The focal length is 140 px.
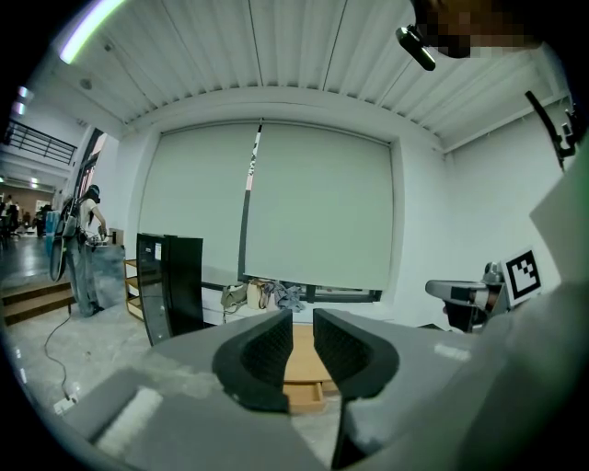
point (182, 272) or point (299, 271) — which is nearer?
point (182, 272)

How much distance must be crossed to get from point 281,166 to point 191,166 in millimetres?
1128

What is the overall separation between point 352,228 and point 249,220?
1.123 meters

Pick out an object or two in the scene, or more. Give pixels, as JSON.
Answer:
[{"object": "drawer", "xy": [304, 392]}]

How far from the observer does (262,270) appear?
1.488 meters

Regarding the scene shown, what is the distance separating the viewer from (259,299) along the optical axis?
1249 mm

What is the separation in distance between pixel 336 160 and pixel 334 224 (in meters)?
0.746

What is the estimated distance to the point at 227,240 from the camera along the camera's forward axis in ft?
4.629

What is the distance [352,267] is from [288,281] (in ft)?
2.372

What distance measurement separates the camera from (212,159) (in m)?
1.368

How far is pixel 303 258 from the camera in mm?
1464

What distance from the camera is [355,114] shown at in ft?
3.844

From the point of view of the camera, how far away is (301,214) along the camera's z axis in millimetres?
1445

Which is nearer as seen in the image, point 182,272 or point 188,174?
point 182,272

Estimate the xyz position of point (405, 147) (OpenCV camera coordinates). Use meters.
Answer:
(1.318, -1.120, 1.277)

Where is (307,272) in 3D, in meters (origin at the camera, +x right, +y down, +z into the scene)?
(0.102, 0.374, 1.469)

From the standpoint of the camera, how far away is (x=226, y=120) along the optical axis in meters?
1.331
